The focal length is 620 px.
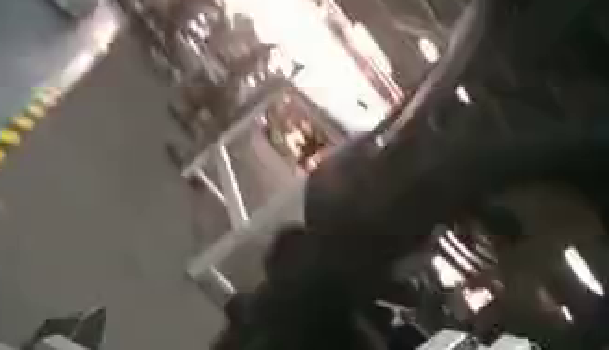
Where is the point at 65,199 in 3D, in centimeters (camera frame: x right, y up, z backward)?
(-73.9, -7.5, -181.7)

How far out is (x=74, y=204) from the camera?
184.4 centimetres

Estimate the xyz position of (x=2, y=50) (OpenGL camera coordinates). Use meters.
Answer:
(-1.181, 0.487, -2.259)

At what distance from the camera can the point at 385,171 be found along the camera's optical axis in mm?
747

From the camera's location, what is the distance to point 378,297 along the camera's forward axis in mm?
736

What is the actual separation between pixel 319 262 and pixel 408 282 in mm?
109

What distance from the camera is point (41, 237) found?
1.49m

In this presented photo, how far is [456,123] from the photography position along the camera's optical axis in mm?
718

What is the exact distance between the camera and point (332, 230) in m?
0.77

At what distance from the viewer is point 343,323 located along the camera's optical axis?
0.75 m

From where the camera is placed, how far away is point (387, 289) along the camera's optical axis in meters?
0.73

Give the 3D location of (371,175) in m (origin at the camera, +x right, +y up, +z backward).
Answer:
(0.077, 0.000, -0.756)

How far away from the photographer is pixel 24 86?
87.68 inches
